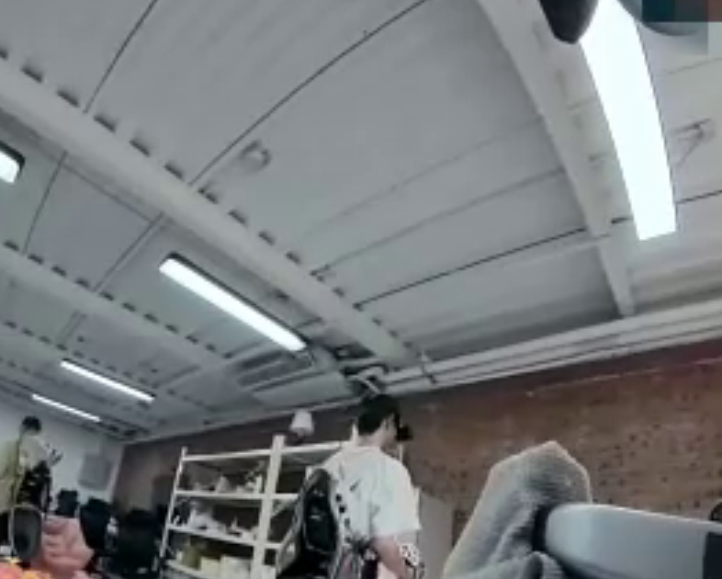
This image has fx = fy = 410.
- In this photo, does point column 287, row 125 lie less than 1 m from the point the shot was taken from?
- No
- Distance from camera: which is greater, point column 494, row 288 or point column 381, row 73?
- Point column 494, row 288
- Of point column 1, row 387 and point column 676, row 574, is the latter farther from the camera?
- No
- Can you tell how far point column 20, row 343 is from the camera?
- 4.71 m
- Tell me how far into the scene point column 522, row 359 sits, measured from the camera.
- 2.99 m
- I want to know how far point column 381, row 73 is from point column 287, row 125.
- 0.56 m
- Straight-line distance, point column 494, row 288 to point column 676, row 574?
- 3.01 m
